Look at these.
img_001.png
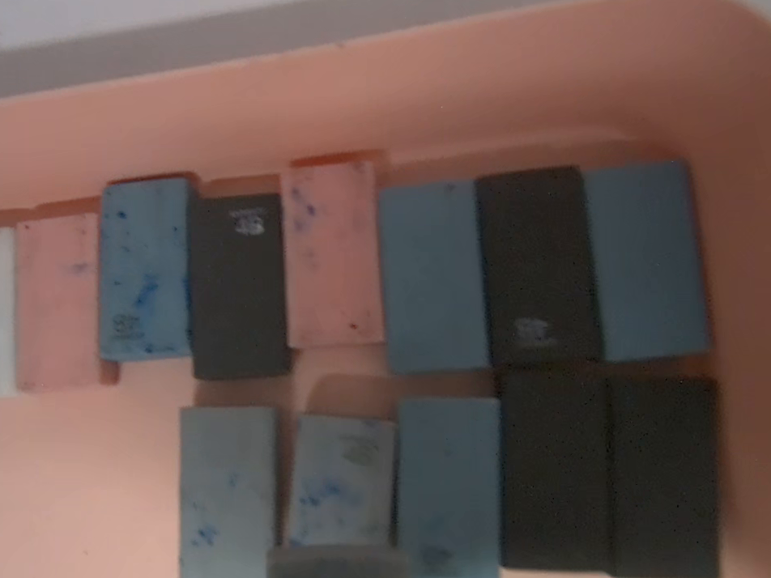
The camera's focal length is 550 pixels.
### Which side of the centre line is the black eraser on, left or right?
Left

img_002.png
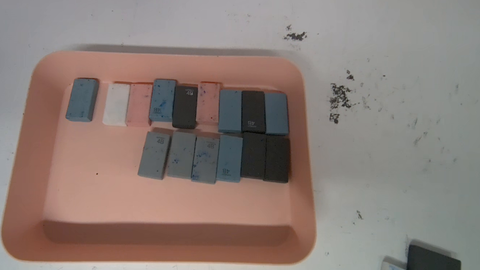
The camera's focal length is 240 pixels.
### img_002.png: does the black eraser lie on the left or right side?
Right

